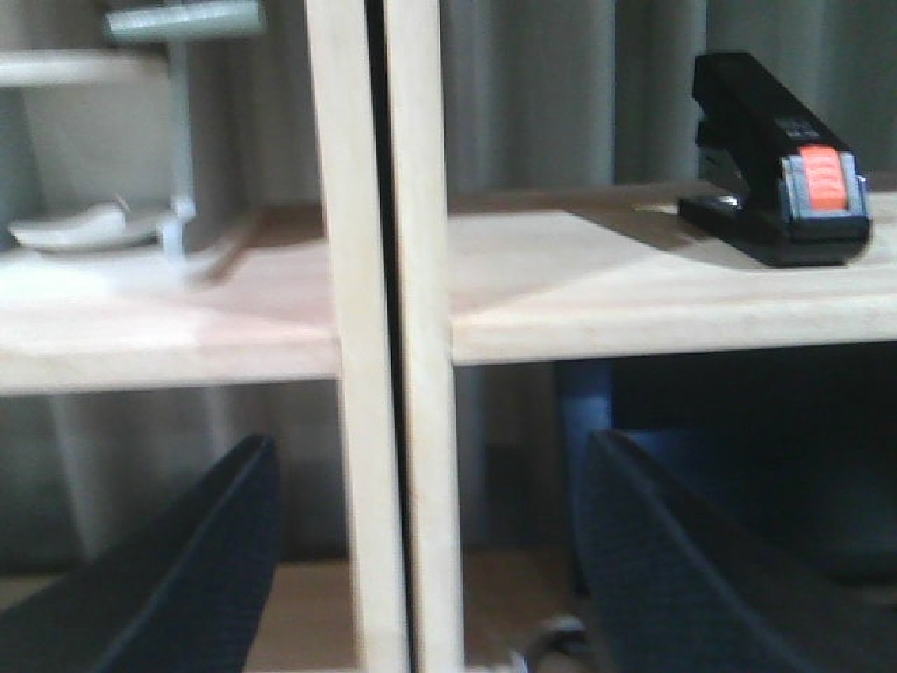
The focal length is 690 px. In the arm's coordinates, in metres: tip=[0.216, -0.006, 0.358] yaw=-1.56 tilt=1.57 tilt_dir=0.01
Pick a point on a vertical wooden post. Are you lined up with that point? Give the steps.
Vertical wooden post: pixel (380, 337)
Spot straight below the gripper: (439, 622)
Error right in the image ≈ -0.018 m
Error up in the image ≈ 0.130 m
Image right, in the arm's axes = (cos(yaw), sin(yaw)) = (cos(-1.56), sin(-1.56)) = (0.011, -1.000)
Image up, in the arm's axes = (-sin(yaw), cos(yaw)) = (1.000, 0.011)
Move = error right * image right + error up * image up = -0.018 * (0.011, -1.000) + 0.130 * (1.000, 0.011) = (0.130, 0.019) m
Target = tip + move = (0.216, -0.006) + (0.130, 0.019) = (0.346, 0.013) m
Length of the move = sqrt(0.130^2 + 0.019^2) = 0.131 m
Lined up (within 0.02 m)? 0.131 >= 0.02, so no
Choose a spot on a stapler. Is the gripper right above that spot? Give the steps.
Stapler: pixel (778, 161)
Spot straight below the gripper: (439, 622)
Error right in the image ≈ 0.161 m
Error up in the image ≈ 0.211 m
Image right, in the arm's axes = (cos(yaw), sin(yaw)) = (cos(-1.56), sin(-1.56)) = (0.011, -1.000)
Image up, in the arm's axes = (-sin(yaw), cos(yaw)) = (1.000, 0.011)
Move = error right * image right + error up * image up = 0.161 * (0.011, -1.000) + 0.211 * (1.000, 0.011) = (0.213, -0.159) m
Target = tip + move = (0.216, -0.006) + (0.213, -0.159) = (0.429, -0.165) m
Length of the move = sqrt(0.213^2 + (-0.159)^2) = 0.266 m
Lined up (within 0.02 m)? 0.266 >= 0.02, so no
